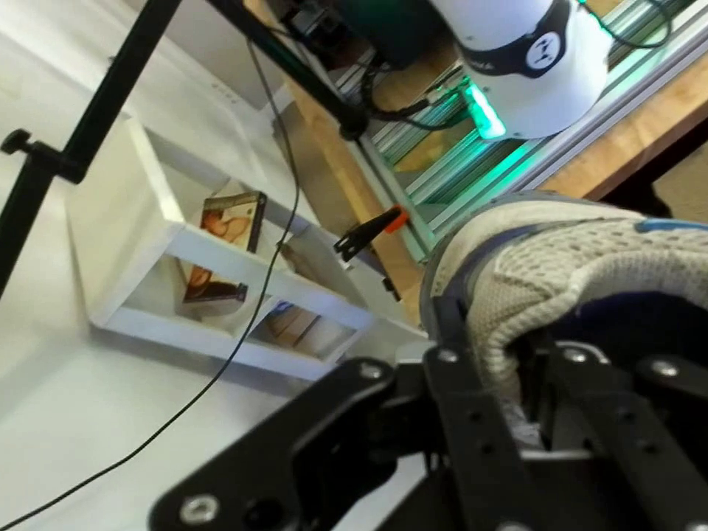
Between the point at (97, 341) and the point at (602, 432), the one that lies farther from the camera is the point at (97, 341).
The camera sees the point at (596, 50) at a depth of 23 in.
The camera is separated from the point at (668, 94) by 24 in.
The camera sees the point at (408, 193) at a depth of 29 in.
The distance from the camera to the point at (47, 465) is 26 in.
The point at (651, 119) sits 23 in from the camera.
